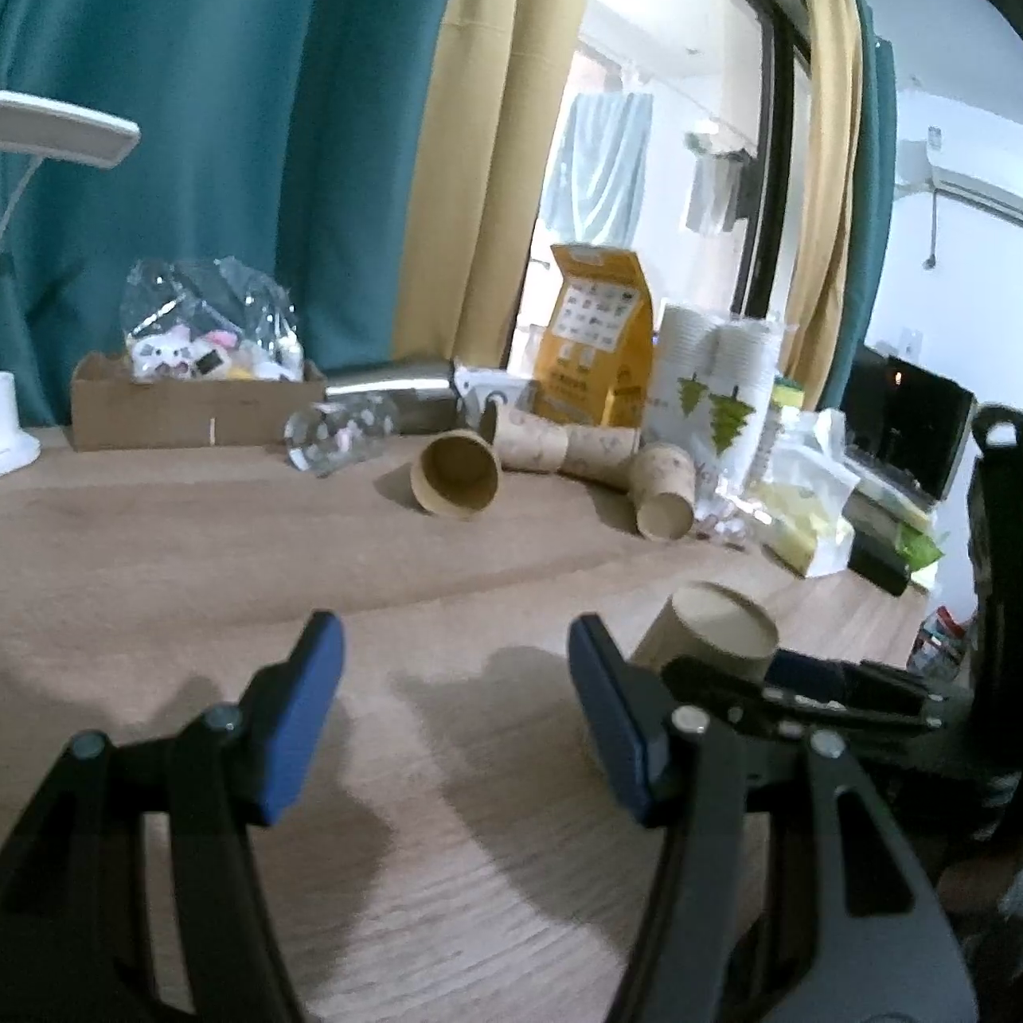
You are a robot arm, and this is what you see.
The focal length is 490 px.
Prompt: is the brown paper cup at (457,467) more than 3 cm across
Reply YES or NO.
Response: YES

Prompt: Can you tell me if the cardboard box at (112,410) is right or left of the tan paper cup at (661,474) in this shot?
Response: left

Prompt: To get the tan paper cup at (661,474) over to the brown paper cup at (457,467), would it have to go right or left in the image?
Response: left

